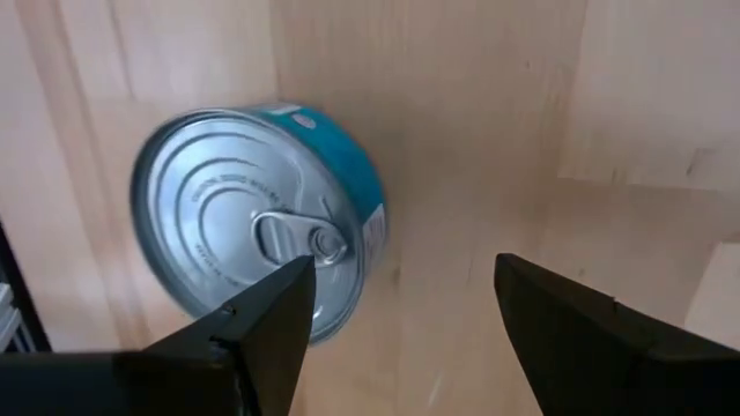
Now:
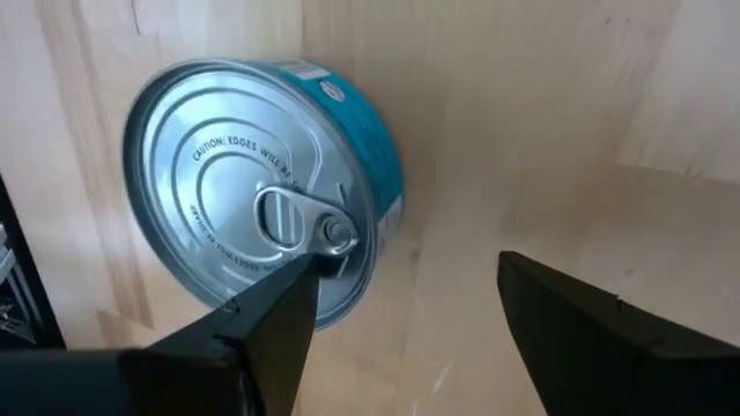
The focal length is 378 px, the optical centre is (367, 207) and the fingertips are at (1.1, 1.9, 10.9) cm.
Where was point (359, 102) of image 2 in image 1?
[330, 128]
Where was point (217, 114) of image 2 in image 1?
[211, 156]
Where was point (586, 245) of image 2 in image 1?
[543, 249]
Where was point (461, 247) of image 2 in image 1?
[440, 260]
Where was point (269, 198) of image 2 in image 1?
[264, 223]
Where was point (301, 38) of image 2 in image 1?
[276, 87]
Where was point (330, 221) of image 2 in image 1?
[319, 234]
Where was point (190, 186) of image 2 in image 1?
[192, 224]
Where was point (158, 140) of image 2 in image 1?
[161, 186]
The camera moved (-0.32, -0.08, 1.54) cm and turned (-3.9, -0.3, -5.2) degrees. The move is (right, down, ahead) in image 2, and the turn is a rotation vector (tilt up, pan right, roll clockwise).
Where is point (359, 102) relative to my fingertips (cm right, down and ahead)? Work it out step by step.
Match in image 1: (330, 128)
Lens distortion: too large to triangulate
Depth by eye ≈ 10.7 cm
Right of the camera = (x − centre x) × depth ÷ focal length = (359 − 367) × 10.7 ÷ 378 = -0.2 cm
Down from the camera = (y − centre y) × depth ÷ focal length = (102 − 207) × 10.7 ÷ 378 = -3.0 cm
From the fingertips = (right, down, depth) − fingertips = (-0.2, -3.0, 10.7) − (1.1, 1.9, 10.9) = (-1.3, -4.9, -0.2) cm
If I closed now, would that point be between the fingertips? no
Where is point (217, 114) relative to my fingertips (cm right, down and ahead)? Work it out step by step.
Match in image 1: (211, 156)
Lens distortion: small, but the parallax is too slight for a reliable depth
Depth by eye ≈ 9.9 cm
Right of the camera = (x − centre x) × depth ÷ focal length = (217 − 367) × 9.9 ÷ 378 = -3.9 cm
Down from the camera = (y − centre y) × depth ÷ focal length = (114 − 207) × 9.9 ÷ 378 = -2.4 cm
From the fingertips = (right, down, depth) − fingertips = (-3.9, -2.4, 9.9) − (1.1, 1.9, 10.9) = (-5.0, -4.3, -1.0) cm
If I closed now, would that point be between the fingertips? no
